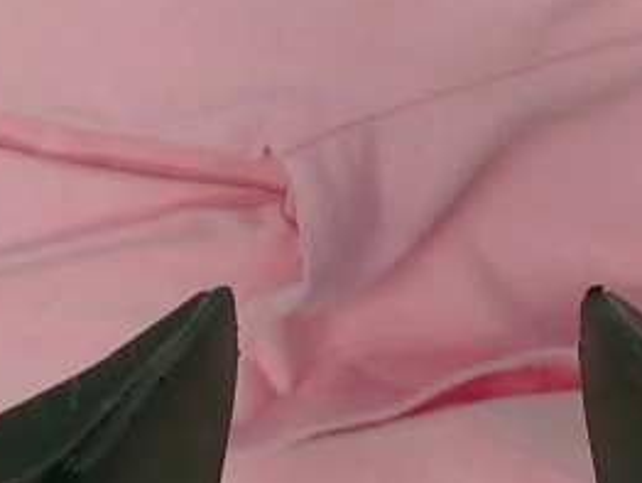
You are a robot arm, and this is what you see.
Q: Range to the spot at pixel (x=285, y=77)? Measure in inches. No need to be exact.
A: It's 10in away.
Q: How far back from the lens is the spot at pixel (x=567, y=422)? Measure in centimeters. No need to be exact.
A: About 25cm.
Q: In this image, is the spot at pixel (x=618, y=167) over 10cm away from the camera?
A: yes
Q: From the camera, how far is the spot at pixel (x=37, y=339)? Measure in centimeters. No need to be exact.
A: Looks like 29cm.
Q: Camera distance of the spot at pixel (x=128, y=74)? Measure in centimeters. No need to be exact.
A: Approximately 26cm.
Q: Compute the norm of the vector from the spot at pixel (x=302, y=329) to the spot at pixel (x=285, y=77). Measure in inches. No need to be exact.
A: They're about 3in apart.
